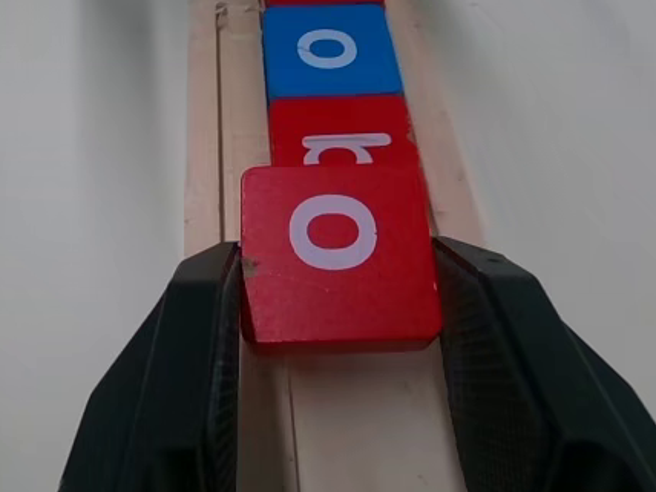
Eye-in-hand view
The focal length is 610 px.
Operator: How far do you reckon point (89, 402) is from the wooden tray at pixel (362, 471)?
Robot: ~48 mm.
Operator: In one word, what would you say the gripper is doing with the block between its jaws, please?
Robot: Gripping
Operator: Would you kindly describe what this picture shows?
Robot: A dark gripper holds a red block marked with a white letter above a light wooden surface, where more red and blue blocks sit in a row.
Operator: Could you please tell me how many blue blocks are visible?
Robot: There is one blue block visible.
Operator: How far back from the lens is point (555, 46)?
Robot: ~165 mm.
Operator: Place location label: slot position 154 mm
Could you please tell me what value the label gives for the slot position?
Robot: 154 mm
Operator: Given 80 mm, is point (256, 147) nearer the camera than that? Write 1 for yes and 0 for no.
Robot: 0
Operator: Check whether the distance from the camera to the wooden tray at pixel (362, 471) exceeds 50 mm. Write 1 for yes and 0 for no.
Robot: 1
